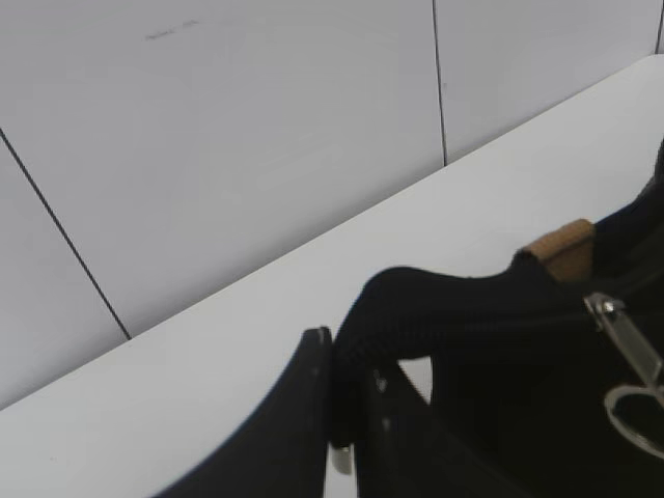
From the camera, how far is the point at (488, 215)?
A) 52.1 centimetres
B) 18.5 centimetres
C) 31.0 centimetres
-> A
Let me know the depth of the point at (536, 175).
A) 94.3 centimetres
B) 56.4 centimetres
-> B
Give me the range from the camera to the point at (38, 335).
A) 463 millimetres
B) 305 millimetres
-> A
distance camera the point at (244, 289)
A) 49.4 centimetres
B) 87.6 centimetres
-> A
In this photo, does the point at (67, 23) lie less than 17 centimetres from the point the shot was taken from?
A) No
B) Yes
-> A
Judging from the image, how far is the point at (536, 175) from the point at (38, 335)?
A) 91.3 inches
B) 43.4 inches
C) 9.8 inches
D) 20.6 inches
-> D
